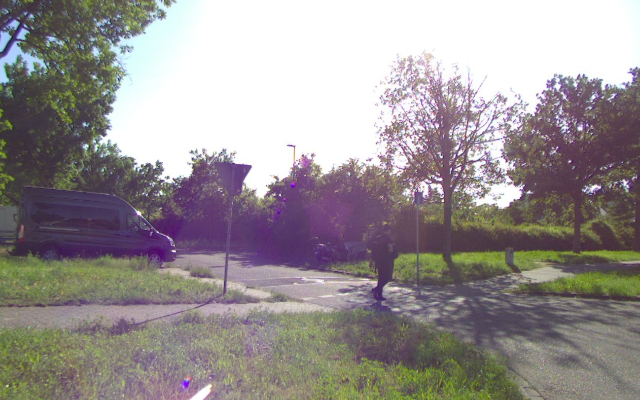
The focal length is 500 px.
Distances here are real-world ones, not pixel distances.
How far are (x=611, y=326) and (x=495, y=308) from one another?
7.34 feet

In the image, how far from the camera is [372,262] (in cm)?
1254

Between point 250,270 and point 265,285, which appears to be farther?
point 250,270

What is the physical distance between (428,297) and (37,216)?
511 inches

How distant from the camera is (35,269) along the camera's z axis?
1061 cm

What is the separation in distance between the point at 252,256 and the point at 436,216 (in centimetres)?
1506

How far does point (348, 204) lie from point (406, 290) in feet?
57.1

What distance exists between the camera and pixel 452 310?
10573mm

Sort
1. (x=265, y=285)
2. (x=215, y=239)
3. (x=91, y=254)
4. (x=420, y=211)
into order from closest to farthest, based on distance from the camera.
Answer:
(x=265, y=285) → (x=91, y=254) → (x=420, y=211) → (x=215, y=239)

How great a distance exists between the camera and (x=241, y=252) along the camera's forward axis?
30767mm

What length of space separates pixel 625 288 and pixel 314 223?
59.8 ft

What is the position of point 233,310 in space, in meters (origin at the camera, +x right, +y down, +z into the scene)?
(-1.41, 1.72, 8.03)

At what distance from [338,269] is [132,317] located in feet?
46.8

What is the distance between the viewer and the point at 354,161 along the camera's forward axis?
109ft

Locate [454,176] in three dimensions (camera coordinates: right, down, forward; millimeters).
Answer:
(5645, -950, 22467)

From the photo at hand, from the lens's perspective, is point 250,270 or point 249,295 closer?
point 249,295

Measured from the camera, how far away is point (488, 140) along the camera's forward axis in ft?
81.8

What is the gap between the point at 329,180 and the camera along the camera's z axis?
3280cm

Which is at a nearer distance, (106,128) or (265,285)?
(265,285)

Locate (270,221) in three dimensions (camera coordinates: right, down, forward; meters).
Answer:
(-3.61, 1.48, 35.84)

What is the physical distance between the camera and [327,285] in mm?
14875

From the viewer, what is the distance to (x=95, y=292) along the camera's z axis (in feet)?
27.9

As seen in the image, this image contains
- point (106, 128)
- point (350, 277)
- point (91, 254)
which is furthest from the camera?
point (106, 128)
